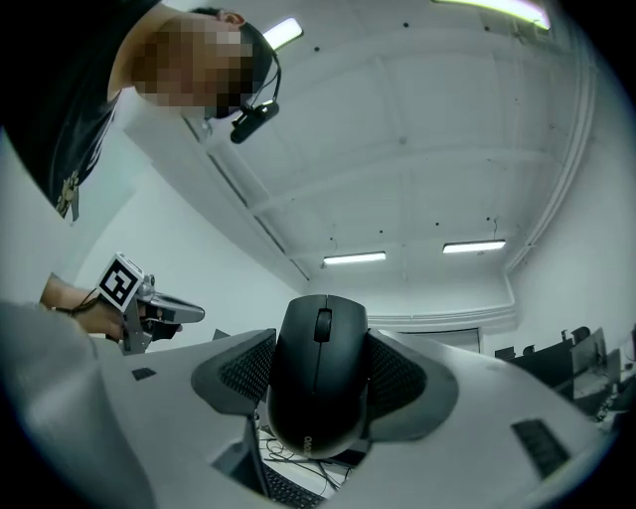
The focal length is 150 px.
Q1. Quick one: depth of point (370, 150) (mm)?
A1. 1797 mm.

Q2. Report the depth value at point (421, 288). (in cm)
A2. 318.7 cm.

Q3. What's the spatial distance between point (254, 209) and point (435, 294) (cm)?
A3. 445.3 cm.

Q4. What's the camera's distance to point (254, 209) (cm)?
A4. 286.2 cm.

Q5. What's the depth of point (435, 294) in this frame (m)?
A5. 2.960 m.

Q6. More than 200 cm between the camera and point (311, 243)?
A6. Yes.

